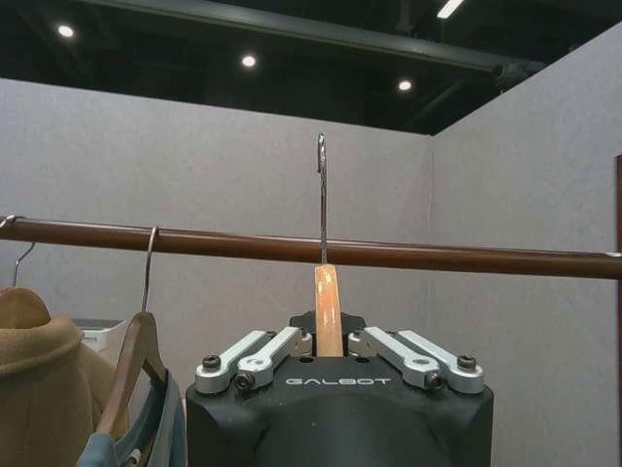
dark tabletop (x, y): not found
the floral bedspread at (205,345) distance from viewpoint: no floral bedspread in view
